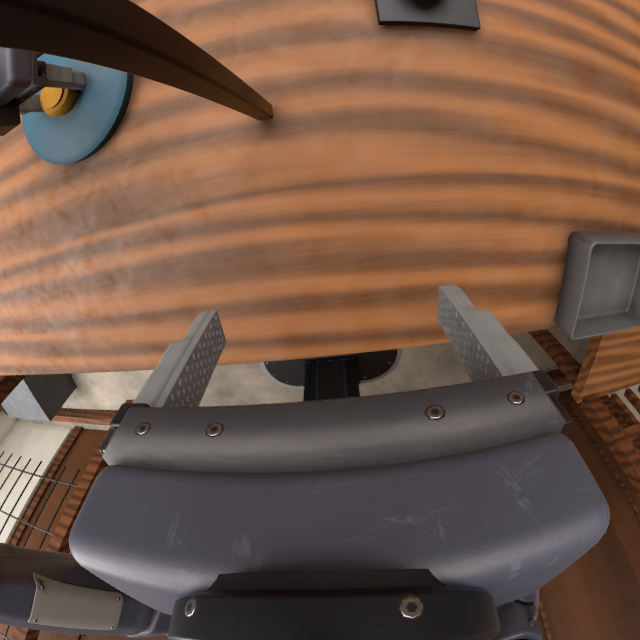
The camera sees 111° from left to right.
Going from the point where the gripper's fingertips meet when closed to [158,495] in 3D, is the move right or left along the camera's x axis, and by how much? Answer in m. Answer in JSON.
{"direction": "left", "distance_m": 0.037}

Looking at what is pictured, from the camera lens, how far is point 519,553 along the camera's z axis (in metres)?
0.037

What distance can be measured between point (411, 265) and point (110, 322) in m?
0.411

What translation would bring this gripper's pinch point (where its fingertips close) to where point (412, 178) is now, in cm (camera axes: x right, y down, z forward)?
(9.3, -14.7, 15.5)

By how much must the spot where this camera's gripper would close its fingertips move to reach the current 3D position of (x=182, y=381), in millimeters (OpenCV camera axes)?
(-56, 26, -48)

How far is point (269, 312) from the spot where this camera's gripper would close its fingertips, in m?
0.244

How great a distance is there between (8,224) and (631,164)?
2.980ft

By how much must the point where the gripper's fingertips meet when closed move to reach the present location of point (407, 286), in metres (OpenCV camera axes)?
(0.099, -0.037, 0.216)

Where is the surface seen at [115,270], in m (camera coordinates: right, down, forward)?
(-0.265, -0.064, 0.370)

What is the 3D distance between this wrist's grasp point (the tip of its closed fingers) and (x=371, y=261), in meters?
0.218

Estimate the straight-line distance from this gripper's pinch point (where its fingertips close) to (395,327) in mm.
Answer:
260

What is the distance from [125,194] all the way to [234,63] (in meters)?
0.192

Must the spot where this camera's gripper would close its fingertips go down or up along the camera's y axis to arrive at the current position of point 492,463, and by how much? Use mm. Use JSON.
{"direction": "down", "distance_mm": 30}

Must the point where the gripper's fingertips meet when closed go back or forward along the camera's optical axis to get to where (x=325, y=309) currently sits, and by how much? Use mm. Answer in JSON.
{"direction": "forward", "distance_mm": 232}

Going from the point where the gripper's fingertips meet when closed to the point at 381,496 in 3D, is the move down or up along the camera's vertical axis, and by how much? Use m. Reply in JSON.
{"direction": "down", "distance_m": 0.034}

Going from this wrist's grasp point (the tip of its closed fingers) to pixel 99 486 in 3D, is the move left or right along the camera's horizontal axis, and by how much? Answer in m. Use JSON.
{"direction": "left", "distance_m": 0.053}

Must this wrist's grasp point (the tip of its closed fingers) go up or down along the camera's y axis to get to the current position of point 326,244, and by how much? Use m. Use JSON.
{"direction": "up", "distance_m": 0.080}

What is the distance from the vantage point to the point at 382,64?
0.850 feet

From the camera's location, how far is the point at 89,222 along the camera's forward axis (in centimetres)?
33.7

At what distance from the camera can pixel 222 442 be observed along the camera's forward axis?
68mm
